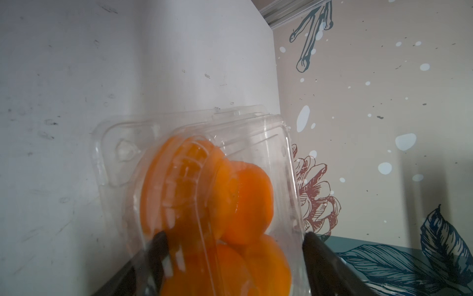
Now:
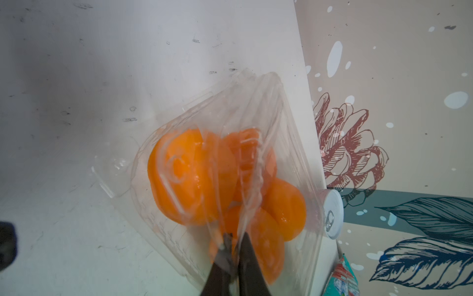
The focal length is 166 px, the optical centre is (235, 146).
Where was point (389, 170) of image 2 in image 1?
[341, 219]
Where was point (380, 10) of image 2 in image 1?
[337, 92]
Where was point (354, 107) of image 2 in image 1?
[316, 161]
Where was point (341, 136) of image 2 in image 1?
[304, 184]
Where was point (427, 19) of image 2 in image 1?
[367, 108]
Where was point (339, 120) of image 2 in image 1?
[304, 169]
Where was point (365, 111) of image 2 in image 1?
[324, 165]
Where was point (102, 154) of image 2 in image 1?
[88, 182]
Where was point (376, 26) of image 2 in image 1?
[334, 102]
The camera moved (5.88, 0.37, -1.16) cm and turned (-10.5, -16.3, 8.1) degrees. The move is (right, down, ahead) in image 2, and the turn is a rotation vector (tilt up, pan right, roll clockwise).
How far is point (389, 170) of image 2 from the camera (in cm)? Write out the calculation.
In image 1: (341, 219)
Lens distortion: small
Corrected for the turn = (341, 219) rotated by (10.5, 16.3, -8.1) degrees = (424, 178)
Parallax in x = 424 - 389 = 35 px
Pixels from centre = 424 - 235 = 189 px
Depth = (focal length × move right - pixels from centre × move ahead) / parallax = (166 × 5.88 - 189 × (-1.16)) / 35 = (976.08 - (-219.24)) / 35 = 1195.32 / 35 = 34.2 cm
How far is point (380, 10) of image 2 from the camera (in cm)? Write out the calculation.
In image 1: (337, 92)
Lens distortion: small, but non-square pixels can throw off triangulation
Depth by eye ≈ 29.5 cm
